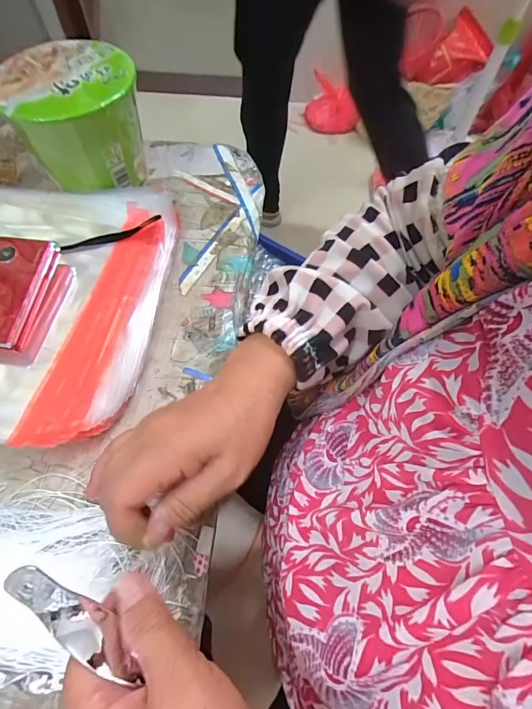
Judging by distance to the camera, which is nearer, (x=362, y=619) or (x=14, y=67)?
(x=362, y=619)

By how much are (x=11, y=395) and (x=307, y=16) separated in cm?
81.3

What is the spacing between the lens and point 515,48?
1391mm

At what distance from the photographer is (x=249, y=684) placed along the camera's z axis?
0.950 meters

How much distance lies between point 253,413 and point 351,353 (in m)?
0.100

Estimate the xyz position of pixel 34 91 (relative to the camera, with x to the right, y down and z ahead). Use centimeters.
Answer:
(-21.6, -24.6, 36.1)

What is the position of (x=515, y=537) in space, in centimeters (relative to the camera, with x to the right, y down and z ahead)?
(9.0, 6.6, 14.6)

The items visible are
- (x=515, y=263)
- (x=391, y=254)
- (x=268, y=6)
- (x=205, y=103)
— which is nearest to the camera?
(x=515, y=263)

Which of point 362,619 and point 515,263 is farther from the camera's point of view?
point 362,619

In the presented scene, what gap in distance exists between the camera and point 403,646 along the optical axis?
0.571 ft

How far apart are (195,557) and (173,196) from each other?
1.185 ft

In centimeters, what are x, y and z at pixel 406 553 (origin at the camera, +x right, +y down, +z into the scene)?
(6.8, 9.6, 19.4)

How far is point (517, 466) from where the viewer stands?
0.148 meters

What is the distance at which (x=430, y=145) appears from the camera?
1.596 metres

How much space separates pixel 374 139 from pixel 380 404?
49.17 inches

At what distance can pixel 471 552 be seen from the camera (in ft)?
0.531

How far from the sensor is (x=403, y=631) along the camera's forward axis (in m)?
0.174

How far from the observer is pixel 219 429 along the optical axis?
0.227 m

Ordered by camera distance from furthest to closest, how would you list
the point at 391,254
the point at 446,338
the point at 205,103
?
the point at 205,103, the point at 391,254, the point at 446,338

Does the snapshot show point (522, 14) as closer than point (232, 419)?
No

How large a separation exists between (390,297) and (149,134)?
226.3 centimetres

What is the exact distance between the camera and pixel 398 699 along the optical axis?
0.626ft

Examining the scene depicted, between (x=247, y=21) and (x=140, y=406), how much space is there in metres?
0.824
